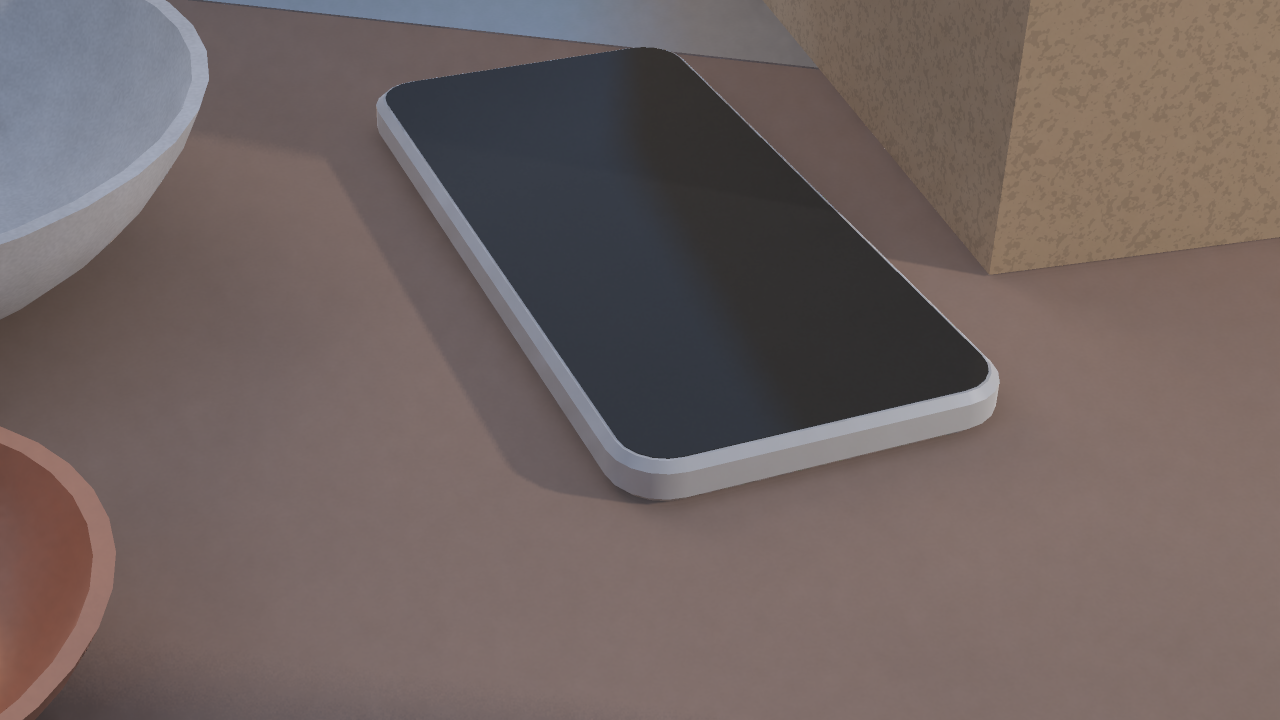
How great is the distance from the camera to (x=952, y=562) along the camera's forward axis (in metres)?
0.29

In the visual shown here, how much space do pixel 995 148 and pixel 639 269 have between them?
7.0 cm

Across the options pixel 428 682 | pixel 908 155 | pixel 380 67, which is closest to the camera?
pixel 428 682

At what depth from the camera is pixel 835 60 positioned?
0.42 m

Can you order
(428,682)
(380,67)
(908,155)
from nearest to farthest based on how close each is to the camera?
(428,682) < (908,155) < (380,67)

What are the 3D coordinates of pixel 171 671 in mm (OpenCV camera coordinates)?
(-66, 44, 264)

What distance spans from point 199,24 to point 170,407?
0.519 feet

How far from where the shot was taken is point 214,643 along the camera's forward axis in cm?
26.9

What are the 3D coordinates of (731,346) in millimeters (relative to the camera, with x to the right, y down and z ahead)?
(16, -2, 321)

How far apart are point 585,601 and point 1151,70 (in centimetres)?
14.9

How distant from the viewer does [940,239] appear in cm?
37.0

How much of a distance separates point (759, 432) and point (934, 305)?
0.06 meters

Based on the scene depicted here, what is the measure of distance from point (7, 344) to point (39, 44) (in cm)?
8.1

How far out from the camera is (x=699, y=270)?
13.46 inches

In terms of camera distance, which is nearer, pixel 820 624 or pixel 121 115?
pixel 820 624

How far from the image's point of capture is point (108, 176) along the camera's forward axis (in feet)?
1.17

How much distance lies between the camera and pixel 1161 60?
0.34m

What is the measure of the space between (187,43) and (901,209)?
0.470 feet

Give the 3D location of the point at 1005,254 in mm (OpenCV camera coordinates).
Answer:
(69, -20, 357)

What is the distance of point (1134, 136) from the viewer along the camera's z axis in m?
0.35

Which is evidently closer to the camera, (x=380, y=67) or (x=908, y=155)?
(x=908, y=155)

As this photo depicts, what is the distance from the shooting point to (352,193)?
379 mm

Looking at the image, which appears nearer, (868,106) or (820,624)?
(820,624)
